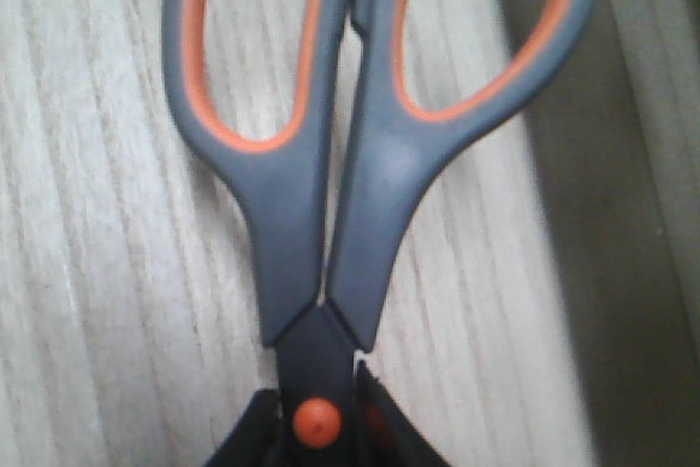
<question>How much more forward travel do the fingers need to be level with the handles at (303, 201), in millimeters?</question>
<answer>5</answer>
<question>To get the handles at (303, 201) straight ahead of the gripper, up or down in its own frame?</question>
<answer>up</answer>
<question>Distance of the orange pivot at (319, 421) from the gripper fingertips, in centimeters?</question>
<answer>1.2</answer>
